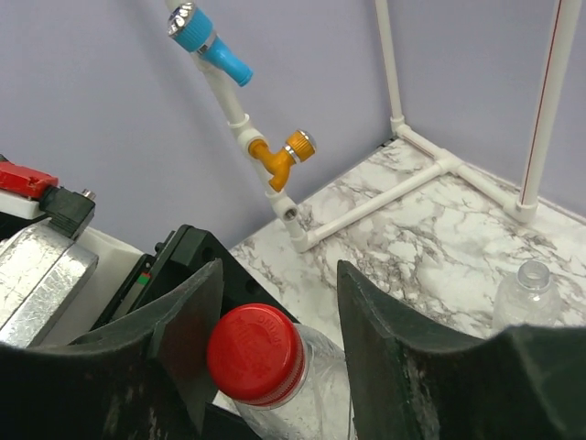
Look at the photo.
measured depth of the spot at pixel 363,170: 86.2 cm.
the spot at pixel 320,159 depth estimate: 86.1 cm.
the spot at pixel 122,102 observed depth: 57.9 cm.
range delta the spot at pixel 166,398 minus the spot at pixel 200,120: -57.6 cm.
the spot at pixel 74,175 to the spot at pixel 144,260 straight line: 53.0 cm.
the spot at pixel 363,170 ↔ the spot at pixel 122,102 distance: 53.3 cm.
